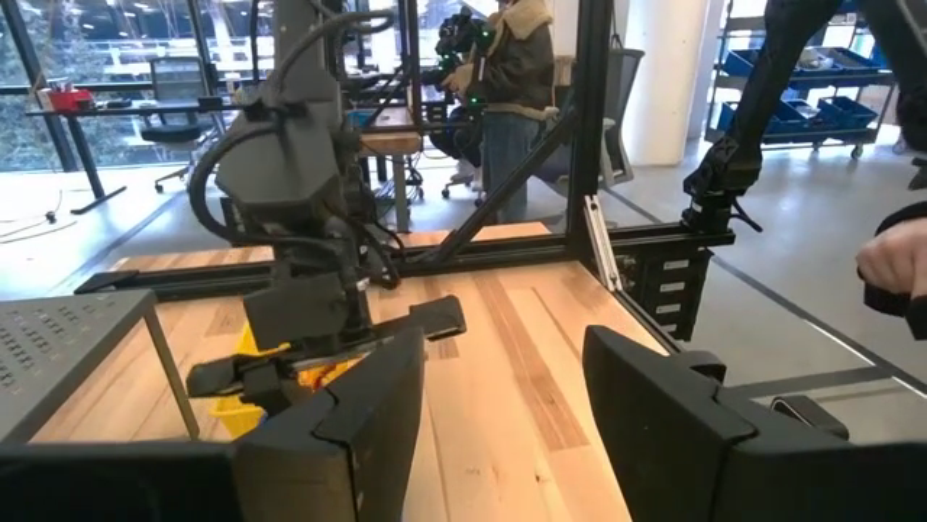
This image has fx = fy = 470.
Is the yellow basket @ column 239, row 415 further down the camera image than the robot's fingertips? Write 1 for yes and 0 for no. 1.
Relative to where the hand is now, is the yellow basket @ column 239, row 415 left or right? Left for the yellow basket @ column 239, row 415.
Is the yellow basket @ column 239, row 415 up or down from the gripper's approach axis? Move the gripper down.
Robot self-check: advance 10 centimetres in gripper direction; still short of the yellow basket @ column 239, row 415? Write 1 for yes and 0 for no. 1
